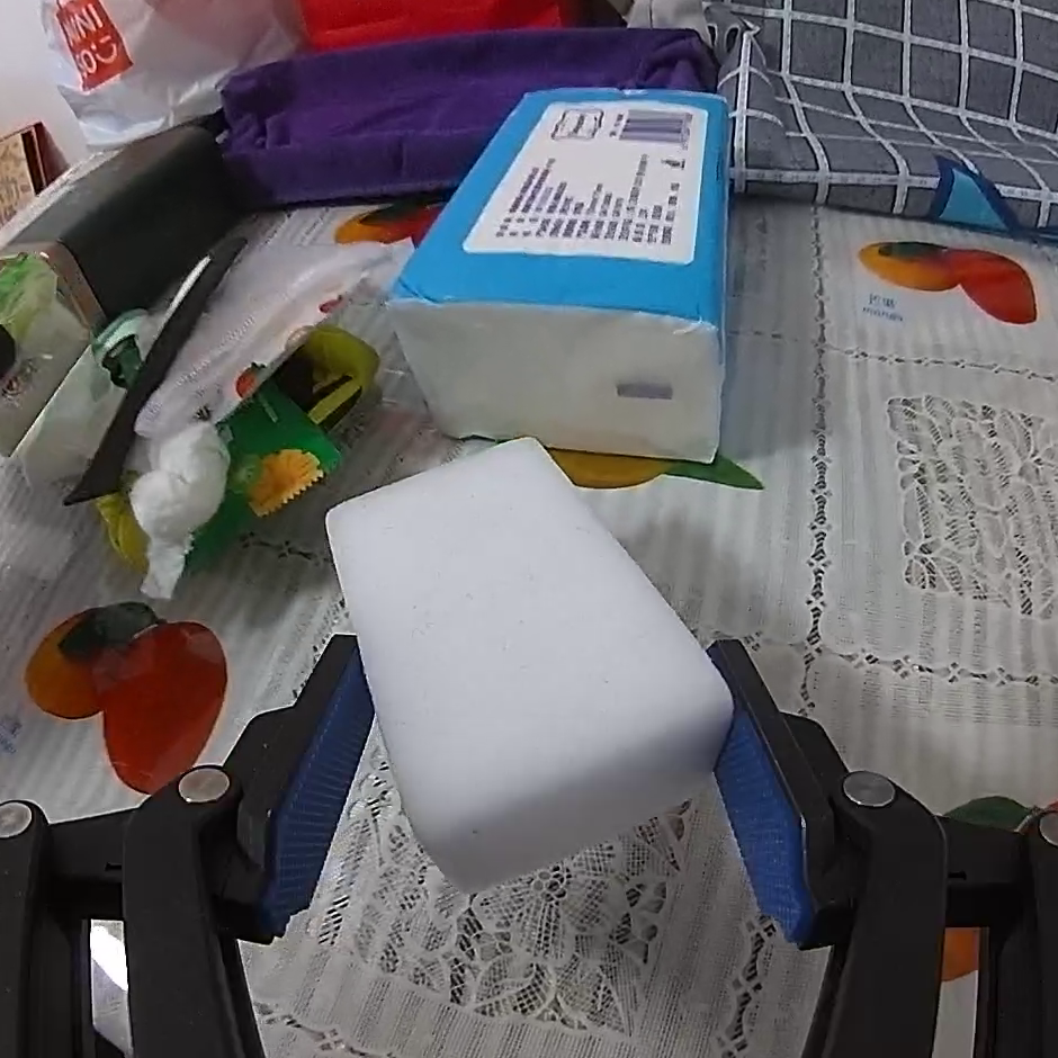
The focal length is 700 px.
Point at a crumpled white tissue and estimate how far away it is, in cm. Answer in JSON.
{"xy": [179, 486], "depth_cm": 16.2}
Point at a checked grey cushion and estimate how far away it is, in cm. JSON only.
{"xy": [894, 14], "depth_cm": 31.4}
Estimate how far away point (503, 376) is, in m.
0.19
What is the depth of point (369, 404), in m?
0.24
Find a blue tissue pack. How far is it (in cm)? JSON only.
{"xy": [579, 272], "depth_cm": 17.4}
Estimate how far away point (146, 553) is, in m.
0.18
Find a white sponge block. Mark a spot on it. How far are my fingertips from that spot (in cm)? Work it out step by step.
Where the fingertips would meet: pixel (542, 666), depth ≈ 12.9 cm
White sponge block: pixel (522, 644), depth ≈ 10.6 cm
Forward = object depth − fingertip depth = 10.6 − 12.9 = -2.3 cm
Right of the fingertips ≈ -0.3 cm
Down from the fingertips ≈ -1.0 cm
Straight-line distance = √(forward² + right² + down²) = √((-2.3)² + (-0.3)² + (-1.0)²) = 2.5 cm
